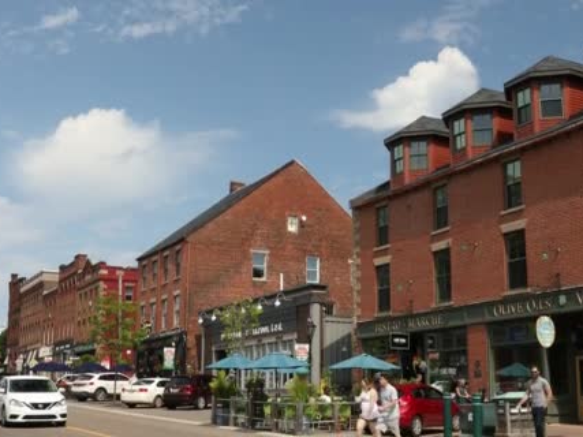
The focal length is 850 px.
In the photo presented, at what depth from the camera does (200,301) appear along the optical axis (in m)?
51.7

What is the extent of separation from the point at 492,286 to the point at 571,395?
433cm

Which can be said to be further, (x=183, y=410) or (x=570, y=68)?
(x=183, y=410)

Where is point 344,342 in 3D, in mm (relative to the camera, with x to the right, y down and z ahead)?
(2347, 5447, 37214)

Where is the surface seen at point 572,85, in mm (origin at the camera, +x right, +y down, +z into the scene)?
(9257, -4385, 27475)

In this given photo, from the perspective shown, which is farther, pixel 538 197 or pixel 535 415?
pixel 538 197

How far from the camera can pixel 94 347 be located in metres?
67.1

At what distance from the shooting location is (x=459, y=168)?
29.9 meters

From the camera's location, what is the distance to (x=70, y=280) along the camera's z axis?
80185 mm

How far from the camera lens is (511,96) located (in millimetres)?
29096

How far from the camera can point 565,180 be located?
83.2 ft

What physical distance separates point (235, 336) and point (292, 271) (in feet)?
33.3

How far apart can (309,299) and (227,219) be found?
55.3 feet

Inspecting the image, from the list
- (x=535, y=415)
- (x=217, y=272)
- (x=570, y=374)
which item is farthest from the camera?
(x=217, y=272)

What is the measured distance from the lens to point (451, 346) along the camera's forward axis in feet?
97.4

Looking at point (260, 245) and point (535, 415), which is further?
point (260, 245)

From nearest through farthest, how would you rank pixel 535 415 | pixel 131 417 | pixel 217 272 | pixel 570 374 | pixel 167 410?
pixel 535 415
pixel 570 374
pixel 131 417
pixel 167 410
pixel 217 272

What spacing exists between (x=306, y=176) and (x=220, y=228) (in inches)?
279

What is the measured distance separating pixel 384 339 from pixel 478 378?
232 inches

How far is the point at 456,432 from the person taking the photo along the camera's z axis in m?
24.1

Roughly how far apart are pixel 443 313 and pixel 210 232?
2555 centimetres

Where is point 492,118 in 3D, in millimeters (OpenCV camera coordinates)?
(7277, -3641, 30394)

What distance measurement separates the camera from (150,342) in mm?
56153
